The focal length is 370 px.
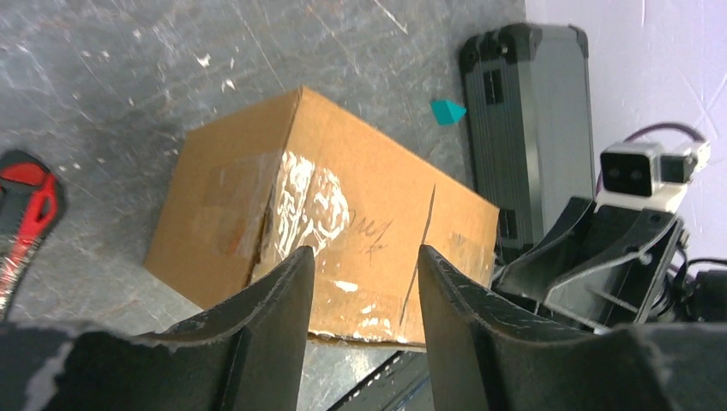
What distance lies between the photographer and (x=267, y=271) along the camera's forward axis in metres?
0.159

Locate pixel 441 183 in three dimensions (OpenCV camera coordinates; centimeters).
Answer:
(4.7, -1.5, 24.0)

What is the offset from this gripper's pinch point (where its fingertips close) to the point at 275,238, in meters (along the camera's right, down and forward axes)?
(-0.039, -0.005, 0.013)

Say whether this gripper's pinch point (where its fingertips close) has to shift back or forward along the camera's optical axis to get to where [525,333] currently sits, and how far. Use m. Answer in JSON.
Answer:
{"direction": "back", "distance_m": 0.085}

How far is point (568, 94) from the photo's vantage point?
0.529 meters

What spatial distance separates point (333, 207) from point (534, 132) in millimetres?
381

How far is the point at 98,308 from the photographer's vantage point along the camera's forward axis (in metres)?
0.248

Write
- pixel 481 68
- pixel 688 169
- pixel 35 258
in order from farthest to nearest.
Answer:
1. pixel 481 68
2. pixel 688 169
3. pixel 35 258

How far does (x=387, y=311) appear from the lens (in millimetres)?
210

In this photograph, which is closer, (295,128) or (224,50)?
(295,128)

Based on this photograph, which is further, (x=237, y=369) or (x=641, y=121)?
(x=641, y=121)

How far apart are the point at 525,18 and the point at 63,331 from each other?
2.553ft

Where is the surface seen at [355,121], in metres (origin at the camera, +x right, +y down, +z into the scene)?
(-0.007, -0.044, 0.189)

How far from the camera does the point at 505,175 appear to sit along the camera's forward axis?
1.668ft

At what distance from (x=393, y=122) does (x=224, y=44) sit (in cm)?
20.4

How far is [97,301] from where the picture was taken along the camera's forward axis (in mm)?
248

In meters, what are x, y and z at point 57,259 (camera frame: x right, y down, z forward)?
(-0.198, 0.033, 0.233)

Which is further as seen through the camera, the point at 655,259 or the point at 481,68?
the point at 481,68

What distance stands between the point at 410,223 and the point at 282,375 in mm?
139

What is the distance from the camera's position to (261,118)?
0.611 ft

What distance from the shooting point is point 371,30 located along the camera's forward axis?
408 mm

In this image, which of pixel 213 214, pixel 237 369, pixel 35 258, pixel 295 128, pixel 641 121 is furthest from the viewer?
pixel 641 121

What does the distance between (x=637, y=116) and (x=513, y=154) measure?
12.14 inches

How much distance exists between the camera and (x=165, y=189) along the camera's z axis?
274 mm

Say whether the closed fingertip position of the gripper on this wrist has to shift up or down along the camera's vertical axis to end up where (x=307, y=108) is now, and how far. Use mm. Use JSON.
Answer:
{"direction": "up", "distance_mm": 64}

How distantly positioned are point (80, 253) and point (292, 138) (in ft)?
0.600

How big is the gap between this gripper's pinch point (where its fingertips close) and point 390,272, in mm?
65
